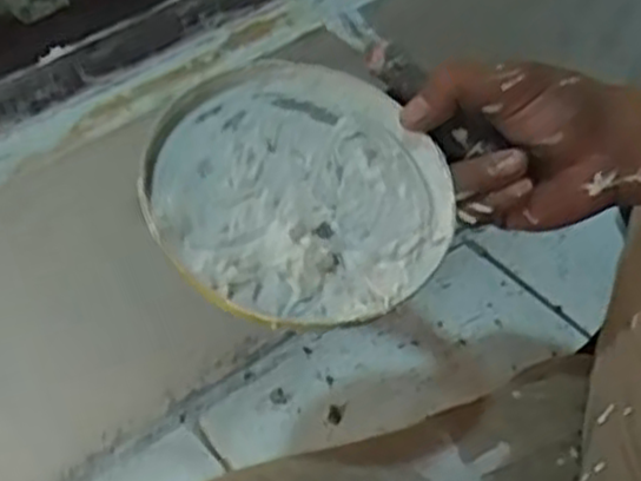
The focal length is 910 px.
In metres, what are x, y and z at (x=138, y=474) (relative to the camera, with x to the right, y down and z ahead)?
(-0.146, 0.187, 0.718)

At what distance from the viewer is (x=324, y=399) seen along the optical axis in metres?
0.747

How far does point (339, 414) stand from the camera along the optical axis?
2.421 feet

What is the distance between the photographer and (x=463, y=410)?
1.994ft

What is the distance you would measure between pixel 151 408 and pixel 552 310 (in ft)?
1.169

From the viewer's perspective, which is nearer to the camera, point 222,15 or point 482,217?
point 482,217

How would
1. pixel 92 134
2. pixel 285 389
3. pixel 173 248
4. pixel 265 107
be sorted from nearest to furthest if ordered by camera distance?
pixel 173 248 → pixel 265 107 → pixel 92 134 → pixel 285 389

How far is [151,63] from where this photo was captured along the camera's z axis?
1.897 ft

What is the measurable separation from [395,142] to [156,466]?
1.233ft

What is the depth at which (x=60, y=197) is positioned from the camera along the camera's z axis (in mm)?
541

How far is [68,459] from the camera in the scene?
690 millimetres

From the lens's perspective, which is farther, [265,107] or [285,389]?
[285,389]

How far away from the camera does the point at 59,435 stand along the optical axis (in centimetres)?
67.0

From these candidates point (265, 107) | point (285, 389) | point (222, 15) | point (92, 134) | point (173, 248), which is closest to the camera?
point (173, 248)

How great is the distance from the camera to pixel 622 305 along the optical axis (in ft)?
1.997

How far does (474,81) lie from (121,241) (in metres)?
0.242

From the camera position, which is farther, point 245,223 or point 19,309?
point 19,309

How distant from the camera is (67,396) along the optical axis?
63.5 centimetres

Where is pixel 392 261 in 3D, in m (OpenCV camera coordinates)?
(0.035, 0.010, 0.441)

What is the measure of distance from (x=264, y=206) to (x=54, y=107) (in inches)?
6.87

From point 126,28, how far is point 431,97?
0.649 ft

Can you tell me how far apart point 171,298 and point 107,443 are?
0.545 ft

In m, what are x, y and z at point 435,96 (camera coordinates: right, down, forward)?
(0.060, -0.074, 0.478)
